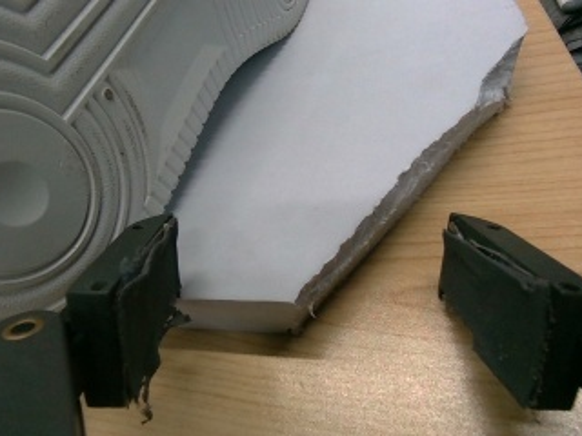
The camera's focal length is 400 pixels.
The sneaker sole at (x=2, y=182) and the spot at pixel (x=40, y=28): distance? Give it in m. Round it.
0.03 m
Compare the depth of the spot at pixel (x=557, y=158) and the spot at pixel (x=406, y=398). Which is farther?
the spot at pixel (x=557, y=158)
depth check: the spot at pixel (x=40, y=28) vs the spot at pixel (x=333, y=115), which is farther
the spot at pixel (x=333, y=115)
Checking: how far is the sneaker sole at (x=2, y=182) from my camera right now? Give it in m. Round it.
0.08 m
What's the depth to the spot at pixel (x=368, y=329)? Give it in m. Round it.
0.11 m
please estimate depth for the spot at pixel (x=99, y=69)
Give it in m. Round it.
0.09 m
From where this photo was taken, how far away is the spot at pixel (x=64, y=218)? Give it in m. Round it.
0.09 m
